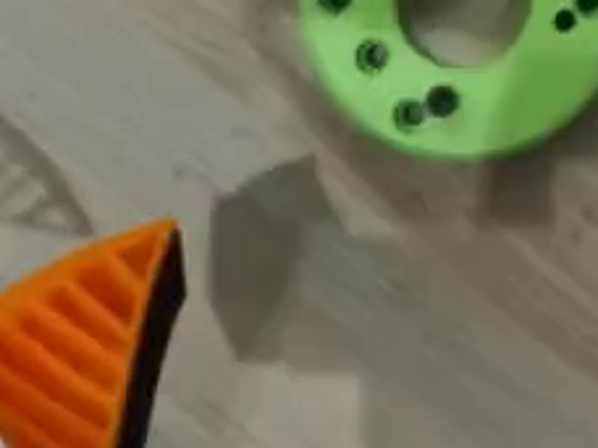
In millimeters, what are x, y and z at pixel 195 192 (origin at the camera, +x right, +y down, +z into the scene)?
(-31, -10, 301)

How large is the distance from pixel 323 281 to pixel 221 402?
2.07 inches

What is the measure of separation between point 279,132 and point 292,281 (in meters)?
0.05

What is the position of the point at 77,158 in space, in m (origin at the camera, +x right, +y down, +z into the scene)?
(-0.068, -0.020, 0.307)

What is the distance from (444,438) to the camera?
30.0 cm

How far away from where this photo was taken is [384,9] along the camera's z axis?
10.30 inches

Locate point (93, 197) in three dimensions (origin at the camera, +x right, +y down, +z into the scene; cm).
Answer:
(-6.3, -0.8, 30.8)

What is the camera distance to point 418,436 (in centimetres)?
30.1

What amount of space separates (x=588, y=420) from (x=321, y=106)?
12.8 cm

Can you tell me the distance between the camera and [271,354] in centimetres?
30.6

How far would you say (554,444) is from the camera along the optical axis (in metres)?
0.29

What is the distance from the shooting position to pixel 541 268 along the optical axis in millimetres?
285

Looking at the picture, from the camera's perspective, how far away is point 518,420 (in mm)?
294

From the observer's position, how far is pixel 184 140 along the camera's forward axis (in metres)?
0.30

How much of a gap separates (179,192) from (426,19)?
9.2 cm

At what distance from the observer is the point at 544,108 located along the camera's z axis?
0.845ft
